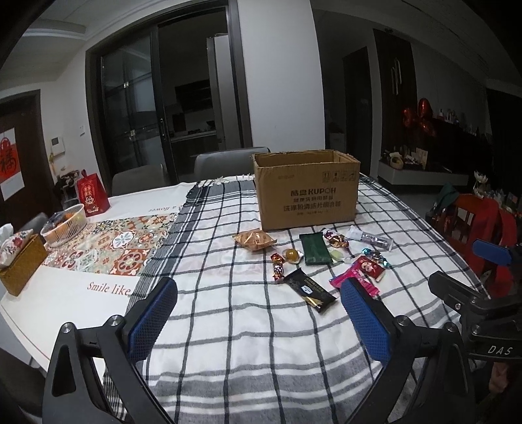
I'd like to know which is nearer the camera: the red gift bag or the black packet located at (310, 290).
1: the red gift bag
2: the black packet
2

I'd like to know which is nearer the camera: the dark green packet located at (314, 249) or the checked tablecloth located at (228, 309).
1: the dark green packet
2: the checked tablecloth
2

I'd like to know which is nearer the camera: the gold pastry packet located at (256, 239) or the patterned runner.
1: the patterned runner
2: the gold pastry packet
2

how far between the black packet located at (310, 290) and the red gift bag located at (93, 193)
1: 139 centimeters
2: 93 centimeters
2

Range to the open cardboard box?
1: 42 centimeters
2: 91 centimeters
1

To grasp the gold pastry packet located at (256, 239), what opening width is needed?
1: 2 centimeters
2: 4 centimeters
2

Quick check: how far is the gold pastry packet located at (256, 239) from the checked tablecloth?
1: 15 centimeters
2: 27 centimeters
1

